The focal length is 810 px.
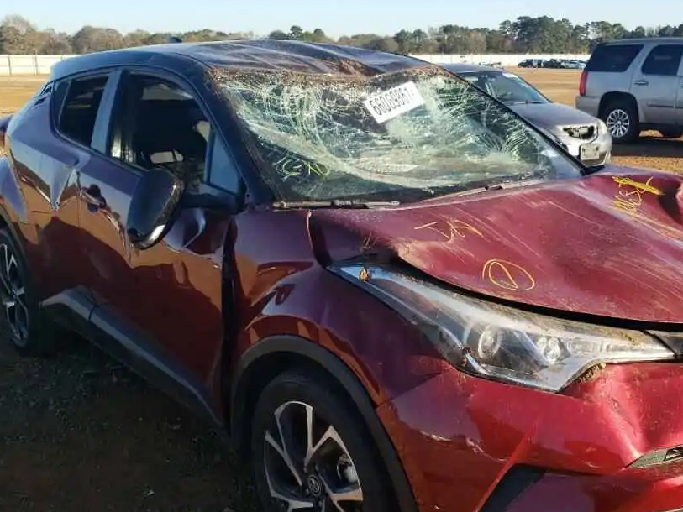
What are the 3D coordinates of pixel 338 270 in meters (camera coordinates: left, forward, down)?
(0.01, 2.54, 0.05)

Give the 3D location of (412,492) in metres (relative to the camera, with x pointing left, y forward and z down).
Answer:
(-0.20, 2.24, 0.66)

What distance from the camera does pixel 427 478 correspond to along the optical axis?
7.21 feet

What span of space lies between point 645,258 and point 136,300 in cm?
210

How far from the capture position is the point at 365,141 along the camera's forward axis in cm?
337

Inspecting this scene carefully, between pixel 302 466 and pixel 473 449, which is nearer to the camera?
pixel 473 449

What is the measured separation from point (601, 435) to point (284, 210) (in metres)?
1.32

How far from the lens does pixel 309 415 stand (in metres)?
2.59

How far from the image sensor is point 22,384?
4593 millimetres

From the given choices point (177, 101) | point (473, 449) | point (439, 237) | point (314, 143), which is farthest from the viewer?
point (177, 101)

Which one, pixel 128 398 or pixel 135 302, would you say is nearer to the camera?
pixel 135 302

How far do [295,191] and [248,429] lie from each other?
0.88m

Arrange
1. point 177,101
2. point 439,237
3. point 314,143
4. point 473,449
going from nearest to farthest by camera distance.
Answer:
point 473,449
point 439,237
point 314,143
point 177,101

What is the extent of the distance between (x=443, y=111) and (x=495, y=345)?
1.82 meters

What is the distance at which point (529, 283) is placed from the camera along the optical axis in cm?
243

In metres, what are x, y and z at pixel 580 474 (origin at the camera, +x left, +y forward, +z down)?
(-0.62, 2.05, 0.57)

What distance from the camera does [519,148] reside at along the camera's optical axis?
3715 millimetres

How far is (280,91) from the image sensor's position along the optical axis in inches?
136

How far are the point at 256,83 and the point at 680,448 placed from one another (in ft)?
7.27

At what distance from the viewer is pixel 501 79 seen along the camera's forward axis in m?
11.7

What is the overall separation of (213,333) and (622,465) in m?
1.60

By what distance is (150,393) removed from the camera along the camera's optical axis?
14.5ft
